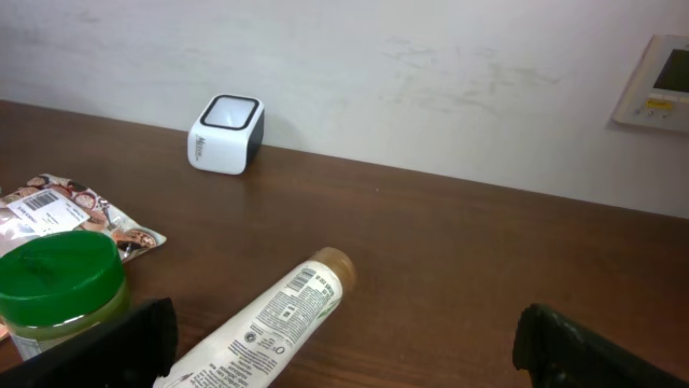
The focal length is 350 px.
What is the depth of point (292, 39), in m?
0.557
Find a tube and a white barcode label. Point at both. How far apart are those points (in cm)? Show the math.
Tube: pixel (240, 357), depth ≈ 23.1 cm
White barcode label: pixel (46, 210), depth ≈ 33.1 cm
Gap in the image plane ≈ 23.4 cm
Depth gap = 33.1 − 23.1 = 10.0 cm
Total distance = √(gap in the image plane² + depth gap²) = √(23.4² + 10.0²) = 25.4 cm
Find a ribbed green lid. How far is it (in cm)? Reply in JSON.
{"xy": [62, 271], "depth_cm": 21.6}
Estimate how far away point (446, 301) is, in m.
0.351
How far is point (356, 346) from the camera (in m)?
0.290
